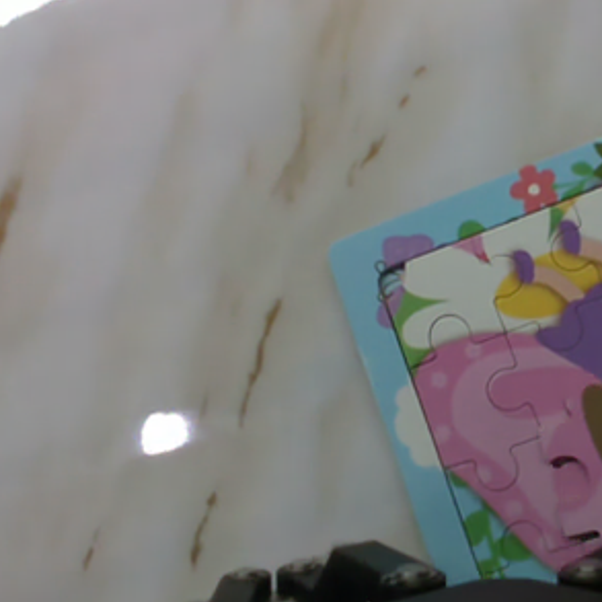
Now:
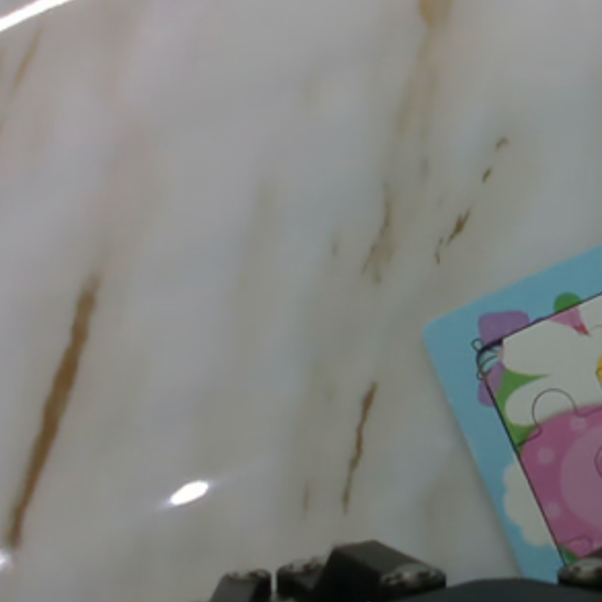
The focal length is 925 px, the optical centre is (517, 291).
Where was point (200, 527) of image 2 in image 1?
[100, 438]
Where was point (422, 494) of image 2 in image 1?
[317, 411]
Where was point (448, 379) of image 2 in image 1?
[350, 298]
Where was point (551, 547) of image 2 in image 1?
[437, 469]
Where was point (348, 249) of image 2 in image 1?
[262, 167]
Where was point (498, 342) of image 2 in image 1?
[400, 265]
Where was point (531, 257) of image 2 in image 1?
[440, 185]
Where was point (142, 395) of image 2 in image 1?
[52, 298]
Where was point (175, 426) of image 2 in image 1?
[82, 331]
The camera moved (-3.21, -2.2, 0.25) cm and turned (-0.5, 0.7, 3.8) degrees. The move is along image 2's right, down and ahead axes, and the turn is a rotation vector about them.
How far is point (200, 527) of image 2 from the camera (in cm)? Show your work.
In image 1: (100, 438)
Lens distortion: small
Without the rotation = (100, 438) rotated by (0.5, -0.7, -3.8) degrees = (97, 458)
Shift in x = 97 - 200 = -103 px
Pixels from centre = 97 - 517 = -420 px
Depth = (focal length × move right - pixels from centre × move ahead) / shift = (925 × (-3.21) - (-420) × 0.25) / (-103) = (-2969.25 - (-105)) / (-103) = -2864.25 / (-103) = 27.8 cm
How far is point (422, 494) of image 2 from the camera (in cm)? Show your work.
In image 1: (317, 411)
Lens distortion: small
Without the rotation = (317, 411) rotated by (0.5, -0.7, -3.8) degrees = (314, 416)
Shift in x = 314 - 422 = -108 px
Pixels from centre = 314 - 517 = -203 px
Depth = (focal length × move right - pixels from centre × move ahead) / shift = (925 × (-3.21) - (-203) × 0.25) / (-108) = (-2969.25 - (-50.75)) / (-108) = -2918.5 / (-108) = 27.0 cm
